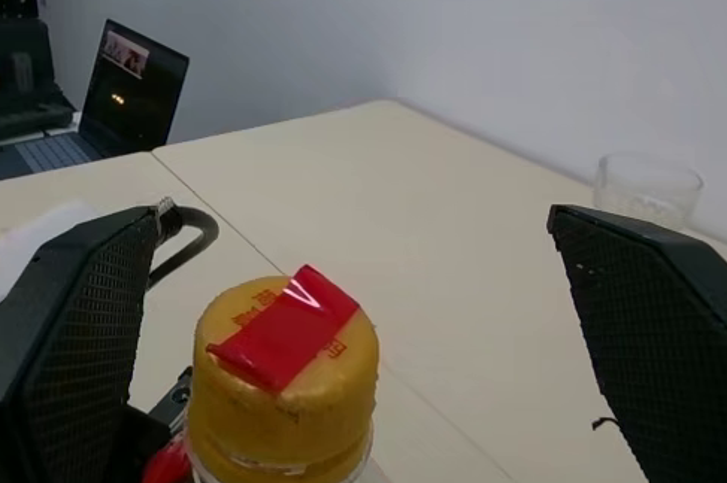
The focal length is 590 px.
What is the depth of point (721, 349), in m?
0.063
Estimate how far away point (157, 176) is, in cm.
61.5
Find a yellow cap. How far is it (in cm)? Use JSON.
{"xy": [288, 444], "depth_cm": 8.2}
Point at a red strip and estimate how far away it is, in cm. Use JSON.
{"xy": [281, 340], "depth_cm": 8.8}
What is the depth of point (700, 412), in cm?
6.6
